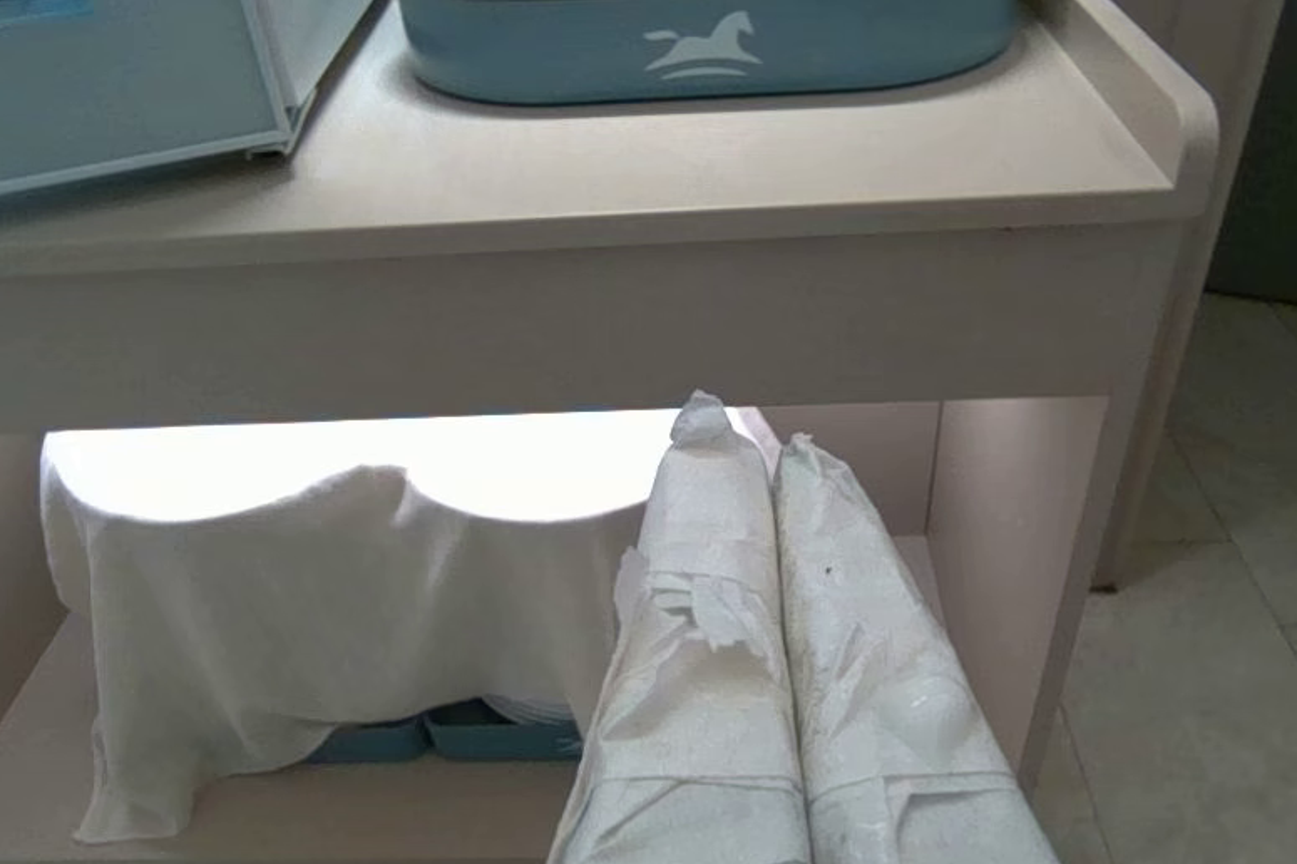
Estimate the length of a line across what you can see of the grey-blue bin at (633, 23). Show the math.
Actual size ≈ 31.4 cm
Opposite edges: (404, 23), (1016, 23)
Apparent size = 1016 - 404 = 612 px
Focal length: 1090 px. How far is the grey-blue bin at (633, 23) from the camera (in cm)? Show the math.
Depth = focal length * actual size / apparent size = 1090 * 31.4 / 612 = 55.9 cm
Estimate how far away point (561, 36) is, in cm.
53.2
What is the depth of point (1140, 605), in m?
1.457
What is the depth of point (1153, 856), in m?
1.197
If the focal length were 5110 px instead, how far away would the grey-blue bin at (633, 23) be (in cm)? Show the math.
Depth = focal length * actual size / apparent size = 5110 * 31.4 / 612 = 262.2 cm
